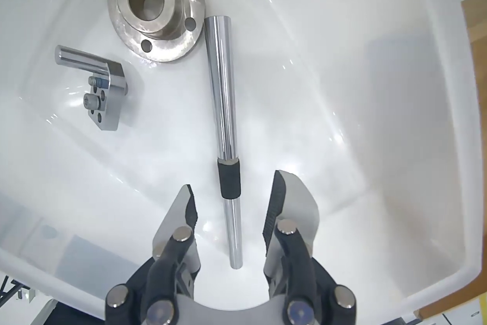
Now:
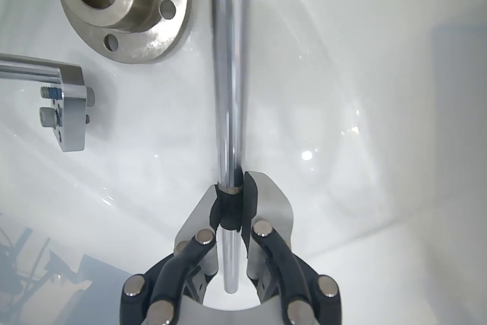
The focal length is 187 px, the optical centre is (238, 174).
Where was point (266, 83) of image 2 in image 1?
[259, 80]
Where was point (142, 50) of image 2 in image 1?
[169, 53]
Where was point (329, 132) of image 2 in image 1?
[306, 117]
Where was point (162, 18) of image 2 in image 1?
[186, 30]
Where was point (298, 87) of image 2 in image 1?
[282, 83]
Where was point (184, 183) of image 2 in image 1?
[193, 162]
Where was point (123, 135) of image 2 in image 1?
[145, 120]
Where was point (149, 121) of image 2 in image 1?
[168, 109]
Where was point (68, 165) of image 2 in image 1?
[93, 147]
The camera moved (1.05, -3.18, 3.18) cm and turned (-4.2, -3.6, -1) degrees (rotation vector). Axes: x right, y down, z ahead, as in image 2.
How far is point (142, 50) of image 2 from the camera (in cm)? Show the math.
Same point in image 1: (169, 53)
Lens distortion: too large to triangulate
Depth ≈ 9.6 cm
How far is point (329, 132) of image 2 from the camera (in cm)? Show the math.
Same point in image 1: (306, 117)
Lens distortion: small
Corrected for the turn = (306, 117) rotated by (4.2, 3.6, 1) degrees = (323, 101)
Shift in y = 101 - 132 = -31 px
Pixels from centre = 101 - 174 = -73 px
Depth = (focal length × move down - pixels from centre × move ahead) / shift = (187 × (-3.18) - (-73) × 3.18) / (-31) = (-594.66 - (-232.14)) / (-31) = -362.52 / (-31) = 11.7 cm
